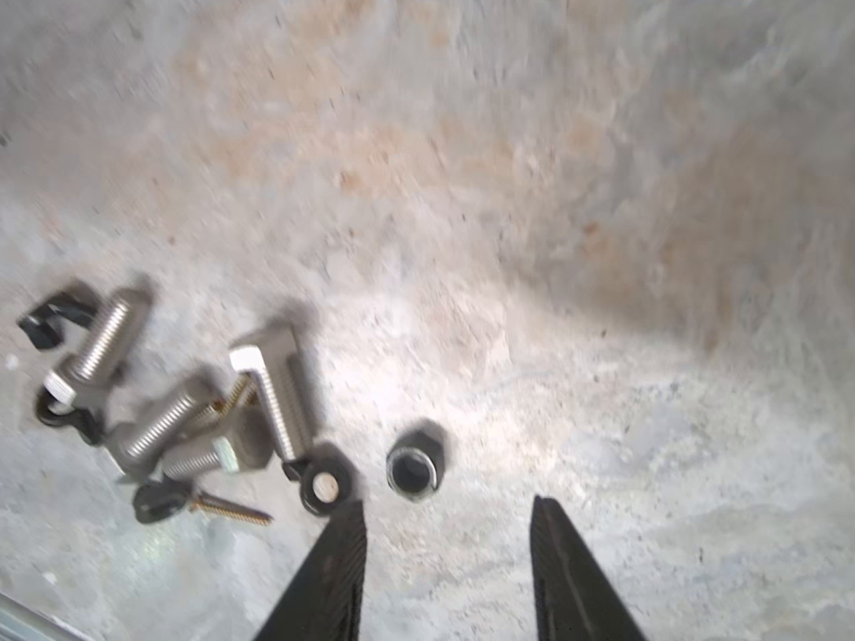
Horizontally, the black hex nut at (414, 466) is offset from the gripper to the left.
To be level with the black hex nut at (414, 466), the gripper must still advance seven centimetres.
